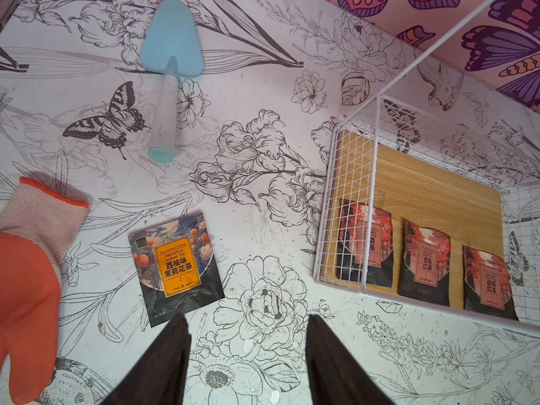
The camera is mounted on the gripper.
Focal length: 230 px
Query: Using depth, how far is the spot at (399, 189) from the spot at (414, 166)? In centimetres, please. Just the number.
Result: 4.8
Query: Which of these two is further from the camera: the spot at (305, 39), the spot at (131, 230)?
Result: spot at (305, 39)
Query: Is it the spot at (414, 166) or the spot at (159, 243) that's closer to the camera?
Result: spot at (159, 243)
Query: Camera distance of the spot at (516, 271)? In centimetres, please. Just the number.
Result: 39.4
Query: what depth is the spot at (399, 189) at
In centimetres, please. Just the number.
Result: 33.3
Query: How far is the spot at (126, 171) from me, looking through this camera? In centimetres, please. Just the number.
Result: 23.5
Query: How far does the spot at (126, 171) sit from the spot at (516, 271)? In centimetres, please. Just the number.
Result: 57.7
